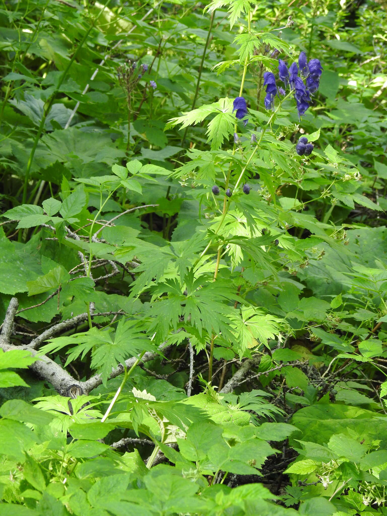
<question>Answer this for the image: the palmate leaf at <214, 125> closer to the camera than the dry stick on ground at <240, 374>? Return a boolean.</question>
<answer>true</answer>
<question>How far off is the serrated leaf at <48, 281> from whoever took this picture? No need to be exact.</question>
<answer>about 1.1 m</answer>
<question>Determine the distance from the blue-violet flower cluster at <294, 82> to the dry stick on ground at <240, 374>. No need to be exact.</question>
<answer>about 0.5 m</answer>
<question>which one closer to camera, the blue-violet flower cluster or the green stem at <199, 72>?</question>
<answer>the blue-violet flower cluster</answer>
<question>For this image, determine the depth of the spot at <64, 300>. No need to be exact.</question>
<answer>about 1.3 m</answer>
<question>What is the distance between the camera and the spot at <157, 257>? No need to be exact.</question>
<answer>about 0.9 m</answer>
